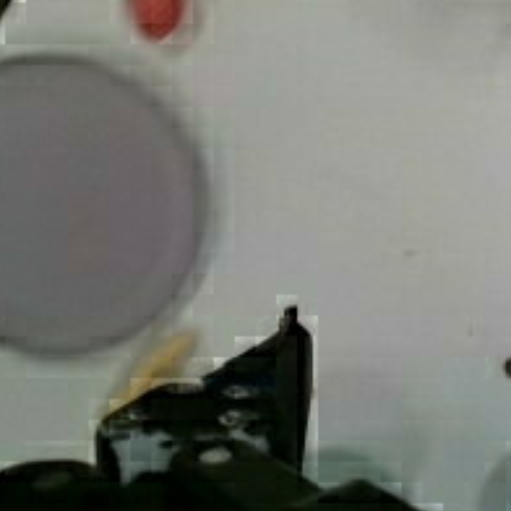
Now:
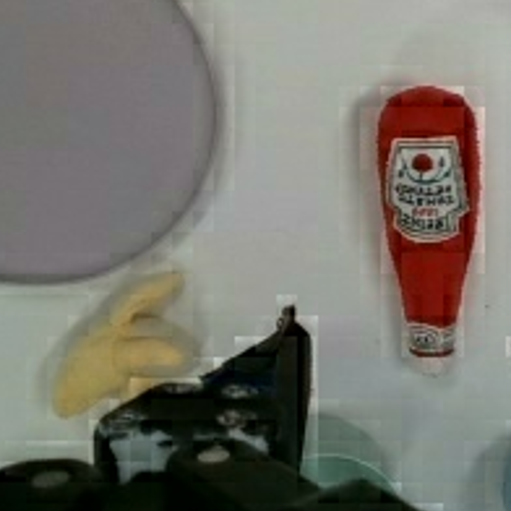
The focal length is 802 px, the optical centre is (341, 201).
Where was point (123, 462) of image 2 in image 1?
on the gripper
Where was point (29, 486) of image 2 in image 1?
on the gripper
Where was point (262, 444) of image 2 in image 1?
on the gripper
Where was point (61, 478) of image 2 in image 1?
on the gripper
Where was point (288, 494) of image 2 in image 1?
on the gripper
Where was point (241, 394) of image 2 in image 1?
on the gripper
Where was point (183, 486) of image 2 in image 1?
on the gripper
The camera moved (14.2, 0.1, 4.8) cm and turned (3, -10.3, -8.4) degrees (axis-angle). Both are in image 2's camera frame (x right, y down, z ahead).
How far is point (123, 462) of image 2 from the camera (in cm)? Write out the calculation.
Same point in image 1: it moves with the camera, so can't triangulate
Estimated depth ≈ 10.9 cm
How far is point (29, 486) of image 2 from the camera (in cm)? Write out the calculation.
Same point in image 1: it moves with the camera, so can't triangulate
Estimated depth ≈ 9.4 cm
